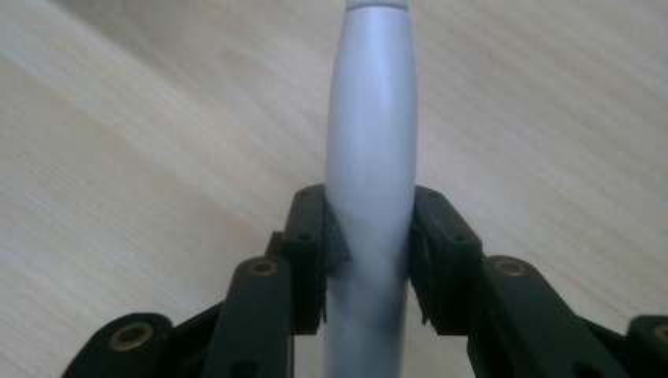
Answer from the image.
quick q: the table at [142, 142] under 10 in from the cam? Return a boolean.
True

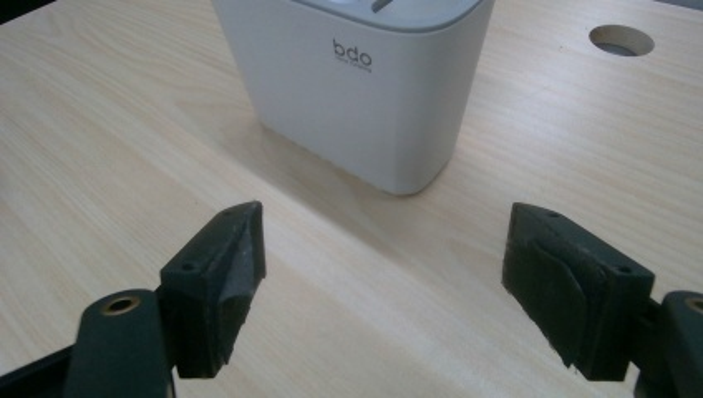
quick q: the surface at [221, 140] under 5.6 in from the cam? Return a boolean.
False

